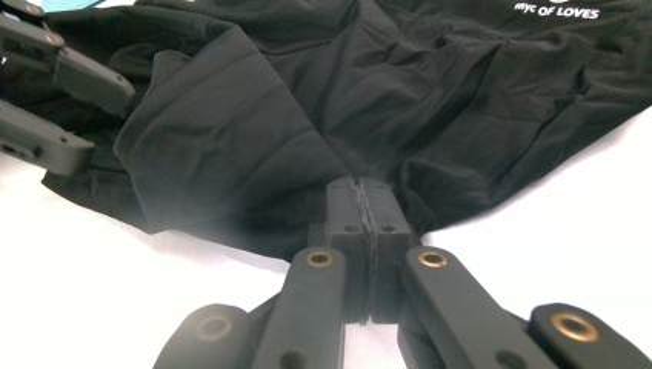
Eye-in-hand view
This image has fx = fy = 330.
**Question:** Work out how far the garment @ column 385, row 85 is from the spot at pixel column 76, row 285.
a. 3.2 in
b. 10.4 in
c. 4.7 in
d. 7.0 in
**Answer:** d

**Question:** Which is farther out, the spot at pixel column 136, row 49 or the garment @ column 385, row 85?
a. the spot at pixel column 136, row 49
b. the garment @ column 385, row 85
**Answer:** a

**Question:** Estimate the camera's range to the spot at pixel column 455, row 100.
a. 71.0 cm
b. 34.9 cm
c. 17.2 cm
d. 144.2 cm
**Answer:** c

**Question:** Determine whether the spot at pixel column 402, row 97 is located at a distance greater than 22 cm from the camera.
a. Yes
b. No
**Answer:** b

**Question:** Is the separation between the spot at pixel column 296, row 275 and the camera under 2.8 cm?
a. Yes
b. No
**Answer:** b

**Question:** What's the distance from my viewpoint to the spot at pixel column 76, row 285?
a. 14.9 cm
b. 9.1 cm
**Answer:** a

